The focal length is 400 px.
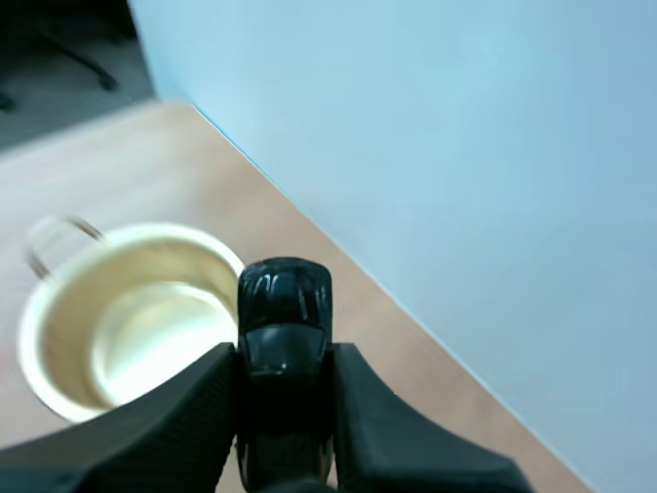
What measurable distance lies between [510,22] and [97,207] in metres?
0.434

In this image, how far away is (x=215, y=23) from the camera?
401 millimetres

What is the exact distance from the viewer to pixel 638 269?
0.653 feet

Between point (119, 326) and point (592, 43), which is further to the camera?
point (119, 326)

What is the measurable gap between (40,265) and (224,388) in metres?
0.392

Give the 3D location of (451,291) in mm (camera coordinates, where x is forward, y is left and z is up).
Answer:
(329, -99, -34)

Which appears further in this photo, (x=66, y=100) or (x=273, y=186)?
(x=66, y=100)

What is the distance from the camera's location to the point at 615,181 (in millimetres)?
185

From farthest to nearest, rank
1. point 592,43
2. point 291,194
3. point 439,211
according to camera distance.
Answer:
point 291,194 → point 439,211 → point 592,43

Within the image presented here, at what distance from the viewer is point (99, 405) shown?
0.302 m

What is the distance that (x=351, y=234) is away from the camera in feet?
1.332

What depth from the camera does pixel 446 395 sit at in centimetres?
35.4

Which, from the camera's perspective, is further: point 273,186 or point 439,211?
point 273,186

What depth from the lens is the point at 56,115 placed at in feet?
4.681

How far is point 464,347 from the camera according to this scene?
35.5 centimetres

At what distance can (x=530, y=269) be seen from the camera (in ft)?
0.830

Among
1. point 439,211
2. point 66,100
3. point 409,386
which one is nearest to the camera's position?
point 439,211

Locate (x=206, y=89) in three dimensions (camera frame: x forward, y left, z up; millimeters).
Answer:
(503, 158, 204)

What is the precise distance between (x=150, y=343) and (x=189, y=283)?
0.207 feet

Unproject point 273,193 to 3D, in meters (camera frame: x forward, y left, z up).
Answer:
(0.475, 0.068, 0.068)

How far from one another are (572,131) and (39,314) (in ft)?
1.185

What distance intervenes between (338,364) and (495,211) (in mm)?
188

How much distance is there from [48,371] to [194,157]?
303 millimetres
